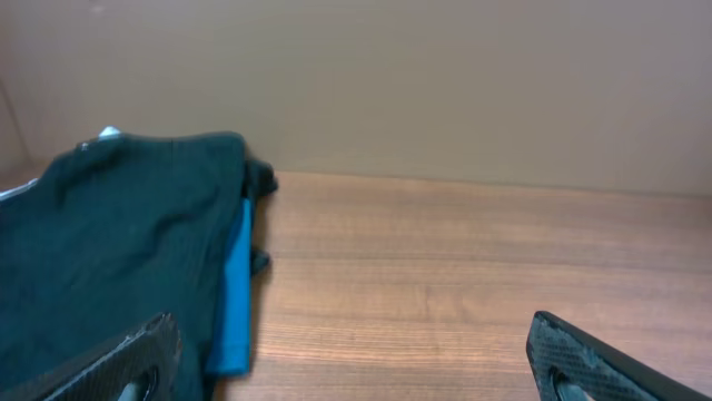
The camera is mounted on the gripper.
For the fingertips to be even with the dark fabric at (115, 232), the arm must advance 21.8 centimetres.
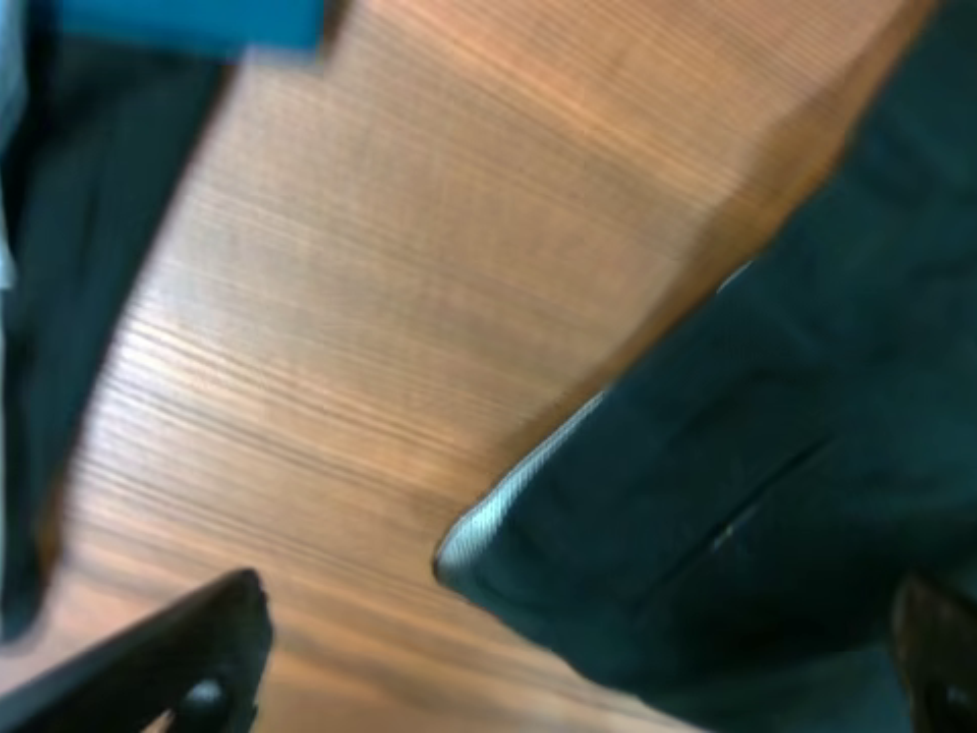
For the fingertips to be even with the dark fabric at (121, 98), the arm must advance 12.6 centimetres.
